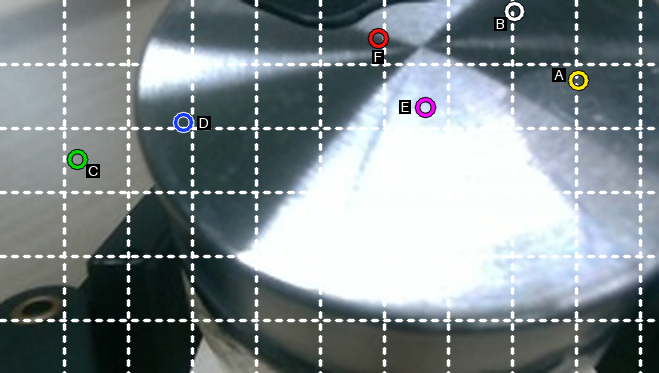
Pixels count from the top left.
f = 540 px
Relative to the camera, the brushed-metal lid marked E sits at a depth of 6.3 cm.
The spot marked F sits 6.9 cm from the camera.
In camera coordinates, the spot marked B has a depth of 7.1 cm.
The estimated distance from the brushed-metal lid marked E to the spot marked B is 2.1 cm.
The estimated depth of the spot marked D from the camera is 6.3 cm.
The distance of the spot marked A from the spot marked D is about 4.8 cm.
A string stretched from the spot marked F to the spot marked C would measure 25.0 cm.
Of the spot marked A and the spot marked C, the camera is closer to the spot marked A.
